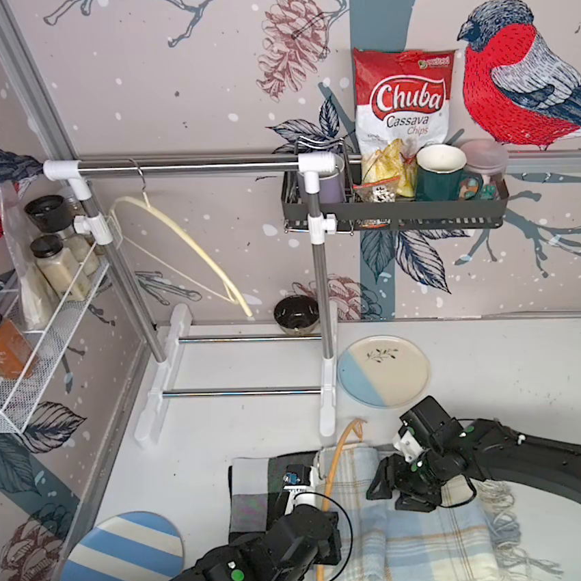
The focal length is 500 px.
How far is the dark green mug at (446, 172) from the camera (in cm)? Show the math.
Edge pixels: (415, 172), (478, 172)
Actual size ~ 10.9 cm
Size in pixels = 478 - 415 = 63 px
Distance = focal length * actual size / size in pixels = 500 * 10.9 / 63 = 86.5 cm
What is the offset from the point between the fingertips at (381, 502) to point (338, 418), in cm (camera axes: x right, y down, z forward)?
-8.2, -13.1, 15.7
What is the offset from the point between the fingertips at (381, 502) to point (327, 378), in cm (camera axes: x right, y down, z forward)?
-10.7, -21.4, 19.6
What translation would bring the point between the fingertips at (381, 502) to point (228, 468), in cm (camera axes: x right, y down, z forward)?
-29.4, -4.1, 8.9
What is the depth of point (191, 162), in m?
0.746
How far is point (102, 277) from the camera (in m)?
0.874
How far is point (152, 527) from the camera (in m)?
0.906
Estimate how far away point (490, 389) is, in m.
1.104
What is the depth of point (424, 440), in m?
0.764
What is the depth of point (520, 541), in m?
0.881
